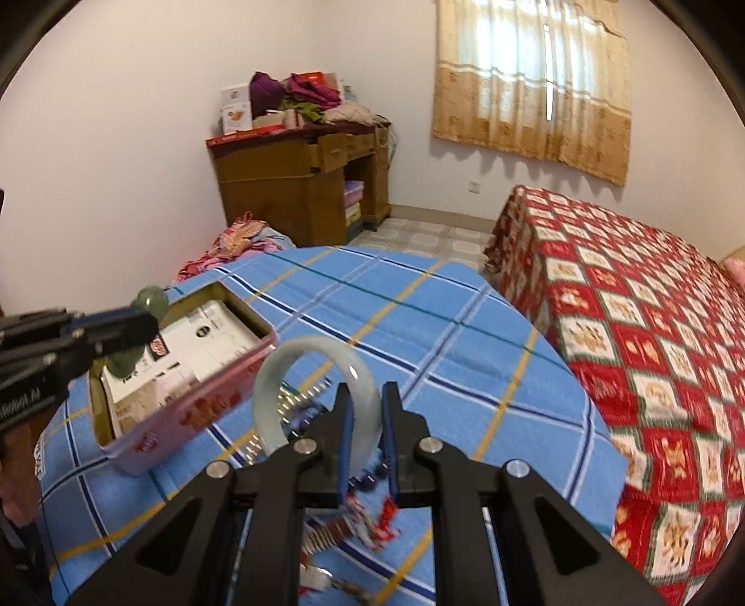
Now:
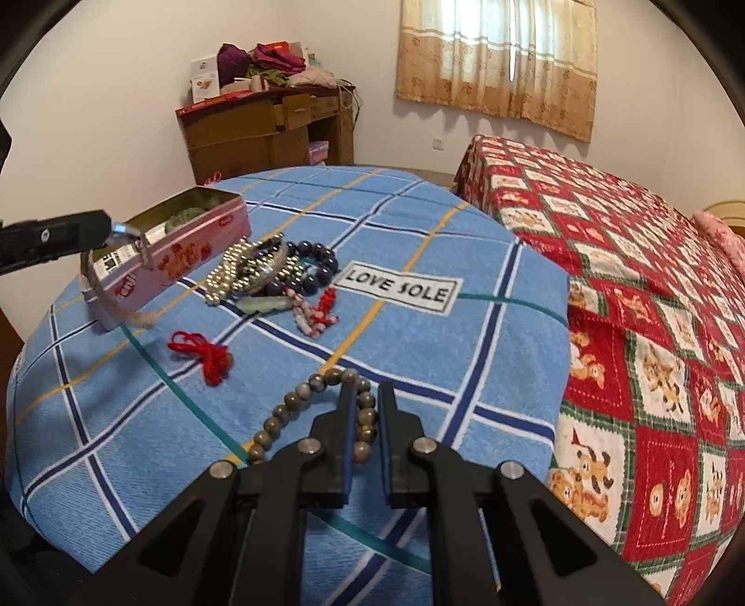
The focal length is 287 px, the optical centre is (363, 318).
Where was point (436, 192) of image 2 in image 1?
[502, 314]
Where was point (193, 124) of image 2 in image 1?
[224, 157]
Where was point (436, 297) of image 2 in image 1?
hidden
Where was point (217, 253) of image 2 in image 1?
[248, 397]
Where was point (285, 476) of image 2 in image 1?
on the gripper
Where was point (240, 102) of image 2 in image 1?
[274, 139]
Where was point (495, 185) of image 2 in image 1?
[551, 276]
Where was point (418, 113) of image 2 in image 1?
[454, 154]
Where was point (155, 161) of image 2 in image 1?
[183, 194]
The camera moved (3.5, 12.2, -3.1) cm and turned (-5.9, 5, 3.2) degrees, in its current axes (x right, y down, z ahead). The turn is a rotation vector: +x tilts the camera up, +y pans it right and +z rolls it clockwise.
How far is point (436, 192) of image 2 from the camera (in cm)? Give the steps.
In image 1: (502, 314)
Lens distortion: too large to triangulate
Depth by eye: about 34.2 cm
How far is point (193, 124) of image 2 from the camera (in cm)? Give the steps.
In image 1: (224, 157)
Lens distortion: too large to triangulate
Depth by eye: about 101.1 cm
